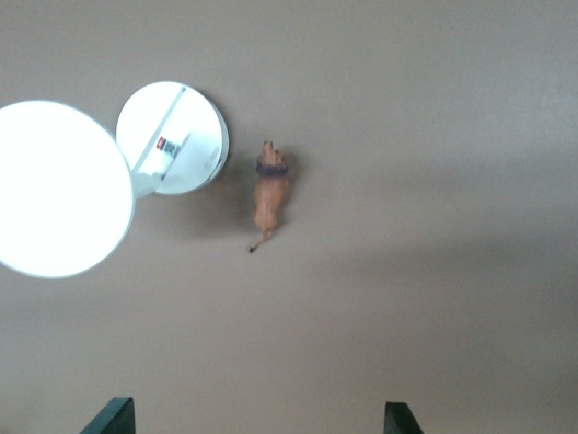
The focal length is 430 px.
Input: How far off is the round disc seen at (46, 201) from the fingertips in each gripper direction?
Output: Left: 154 millimetres; up: 96 millimetres; forward: 132 millimetres
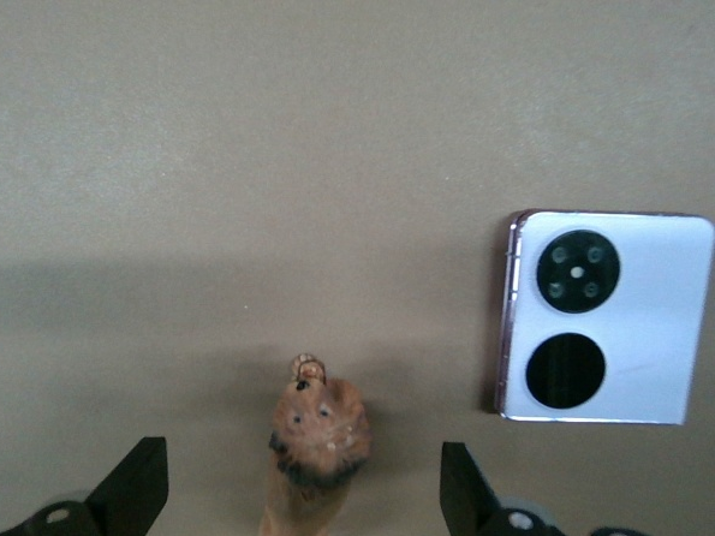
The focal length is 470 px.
Input: How far off is the phone from the fingertips in each gripper direction?
Output: Right: 115 millimetres; up: 63 millimetres; forward: 19 millimetres
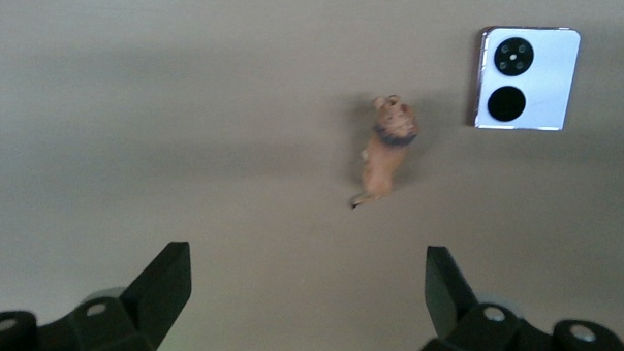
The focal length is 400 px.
Input: How far off is the phone from the fingertips in each gripper direction?
Output: Right: 167 millimetres; up: 90 millimetres; forward: 168 millimetres
